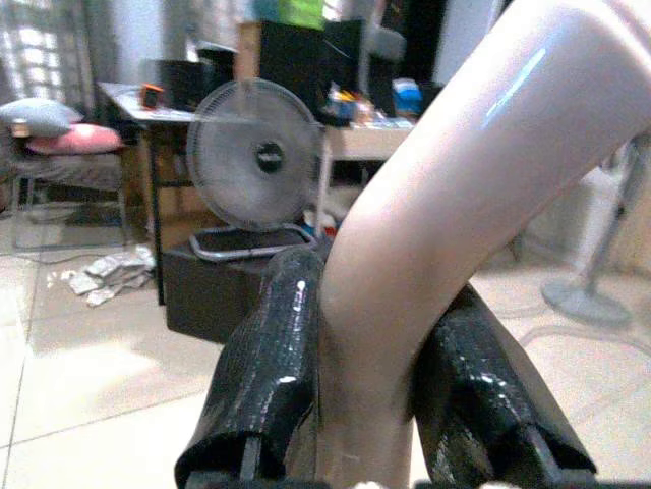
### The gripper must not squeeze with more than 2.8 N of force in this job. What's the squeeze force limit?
2.8 N

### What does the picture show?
A gripper with black fingers is around a smooth, pale, curved object in a cluttered room with a fan, a desk, cushions and a tiled floor.

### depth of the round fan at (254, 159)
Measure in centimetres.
115.9 cm

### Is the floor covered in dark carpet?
No, the floor is covered in light-coloured tiles.

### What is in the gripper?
A smooth, shiny, pale curved object is between its fingers.

